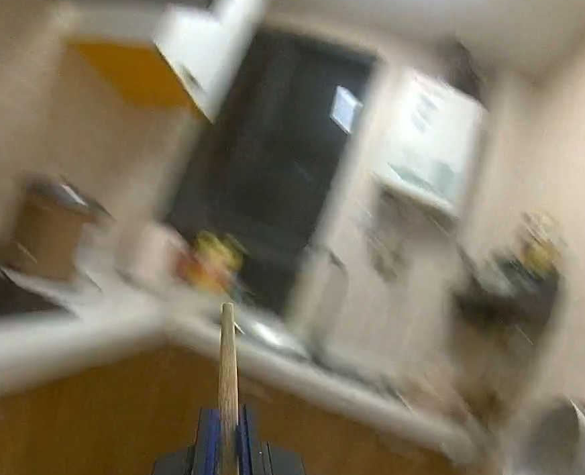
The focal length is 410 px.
How far off is the spot at pixel (371, 300) from whoever took this picture? A rough figure will do. -> 1.7 m
The spot at pixel (258, 396) or the spot at pixel (255, 450): which one is farther away from the camera? -> the spot at pixel (258, 396)
Of the two, the spot at pixel (486, 109) and the spot at pixel (416, 374), which one is farther back? -> the spot at pixel (486, 109)
How much distance separates the camera from the spot at pixel (194, 21)? A rough figure will do. -> 1.1 m
Tell me the distance between the camera and the spot at pixel (422, 124). A rough figure will do. -> 1.6 m
Kindly provide the distance between the spot at pixel (258, 396) and the spot at pixel (255, 450). A rough figure will do. -> 1.1 m
